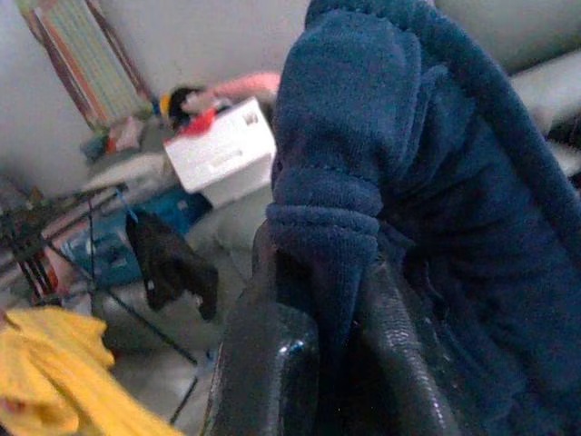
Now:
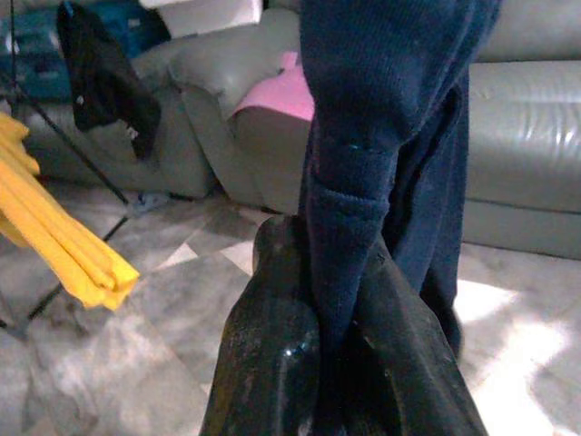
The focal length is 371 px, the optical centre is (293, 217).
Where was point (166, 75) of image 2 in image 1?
[214, 242]
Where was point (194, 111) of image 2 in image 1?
[244, 266]
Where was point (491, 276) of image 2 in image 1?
out of view
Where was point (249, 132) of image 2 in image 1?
hidden
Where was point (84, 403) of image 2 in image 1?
out of view
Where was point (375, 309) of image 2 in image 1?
on the gripper
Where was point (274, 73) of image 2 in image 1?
hidden
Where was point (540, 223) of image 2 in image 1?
out of view
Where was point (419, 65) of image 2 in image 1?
on the gripper
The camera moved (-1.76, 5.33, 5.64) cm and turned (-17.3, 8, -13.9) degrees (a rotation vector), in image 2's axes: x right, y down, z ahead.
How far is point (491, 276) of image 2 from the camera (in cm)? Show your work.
Match in image 1: out of view, so can't triangulate
Depth ≈ 98.5 cm
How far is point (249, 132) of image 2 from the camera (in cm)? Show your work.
Match in image 1: hidden, so can't triangulate
Depth ≈ 98.4 cm
